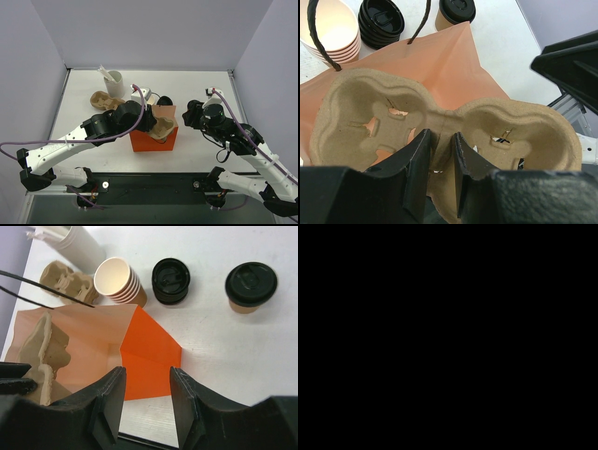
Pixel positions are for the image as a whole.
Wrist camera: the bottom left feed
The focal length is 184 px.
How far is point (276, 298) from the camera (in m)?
0.401
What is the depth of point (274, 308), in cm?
39.8
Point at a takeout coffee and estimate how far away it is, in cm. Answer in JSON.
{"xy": [251, 287], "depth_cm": 32.7}
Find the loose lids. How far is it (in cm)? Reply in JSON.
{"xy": [170, 279], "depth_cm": 43.6}
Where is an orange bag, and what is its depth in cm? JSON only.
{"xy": [149, 352], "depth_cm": 26.3}
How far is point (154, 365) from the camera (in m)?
0.280
